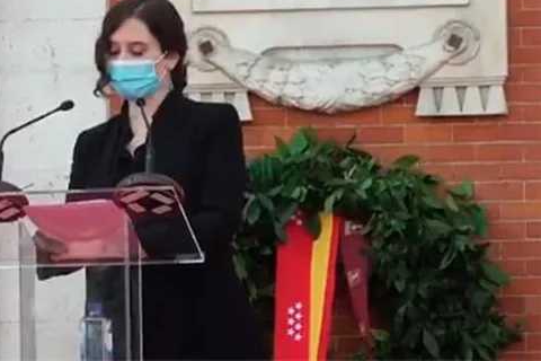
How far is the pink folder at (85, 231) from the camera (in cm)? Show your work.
Edge pixels: (26, 208), (144, 255)
Physical size ≈ 30.0 cm
Size in pixels = √((144 - 26)² + (255 - 208)²) = 127 px
Focal length ≈ 3650 px
Depth = focal length × physical size / size in pixels = 3650 × 30.0 / 127 = 862.2 cm
